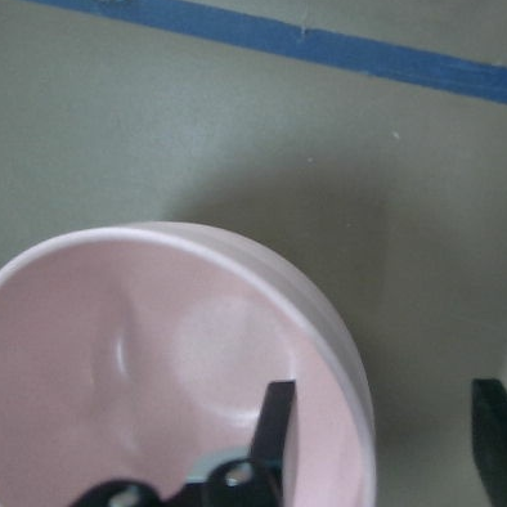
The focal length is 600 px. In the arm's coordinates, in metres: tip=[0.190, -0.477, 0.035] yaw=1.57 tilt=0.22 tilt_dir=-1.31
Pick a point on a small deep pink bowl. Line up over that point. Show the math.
Small deep pink bowl: pixel (121, 353)
Where the gripper would land: (384, 415)
Offset right in the image: about -0.103 m
Offset up in the image: about -0.006 m, ignoring height (the point only appears above the landing spot because of the viewpoint)
Image right, in the arm's axes = (cos(yaw), sin(yaw)) = (cos(1.57), sin(1.57)) = (0.001, 1.000)
Image up, in the arm's axes = (-sin(yaw), cos(yaw)) = (-1.000, 0.001)
Move = offset right * image right + offset up * image up = -0.103 * (0.001, 1.000) + (-0.006) * (-1.000, 0.001) = (0.006, -0.103) m
Goal = tip + move = (0.190, -0.477) + (0.006, -0.103) = (0.196, -0.580) m
Length of the move = sqrt(0.006^2 + (-0.103)^2) = 0.103 m
Lined up already (within 0.02 m)? 0.103 >= 0.02, so no
